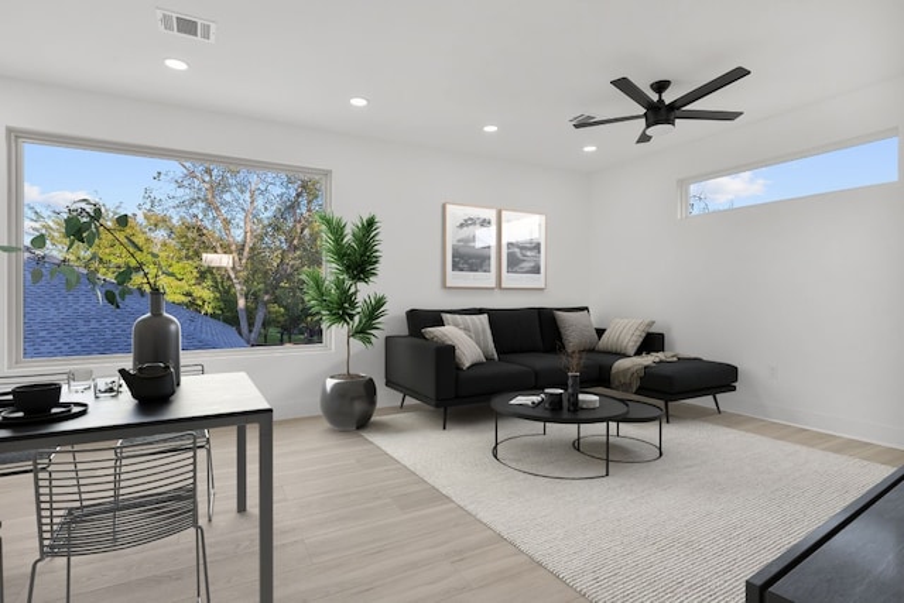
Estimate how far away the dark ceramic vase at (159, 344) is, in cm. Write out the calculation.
Edges: (151, 291), (178, 385)
Real size ~ 36.6 cm
Size in the image = sqrt((178 - 151)**2 + (385 - 291)**2) = 98 px
Focal length ~ 500 px
Depth = focal length * real size / size in the image = 500 * 36.6 / 98 = 186.7 cm
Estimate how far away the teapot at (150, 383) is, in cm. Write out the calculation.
Edges: (121, 378), (175, 378)
Real size ~ 18.1 cm
Size in the image = 175 - 121 = 54 px
Depth = focal length * real size / size in the image = 500 * 18.1 / 54 = 167.6 cm
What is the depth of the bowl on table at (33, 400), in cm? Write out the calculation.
Edges: (12, 400), (61, 395)
Real size ~ 14.1 cm
Size in the image = sqrt((61 - 12)**2 + (400 - 395)**2) = 49 px
Depth = focal length * real size / size in the image = 500 * 14.1 / 49 = 143.9 cm
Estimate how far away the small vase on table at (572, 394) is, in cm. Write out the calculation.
Edges: (574, 371), (572, 412)
Real size ~ 25.4 cm
Size in the image = sqrt((574 - 572)**2 + (412 - 371)**2) = 41 px
Depth = focal length * real size / size in the image = 500 * 25.4 / 41 = 309.8 cm
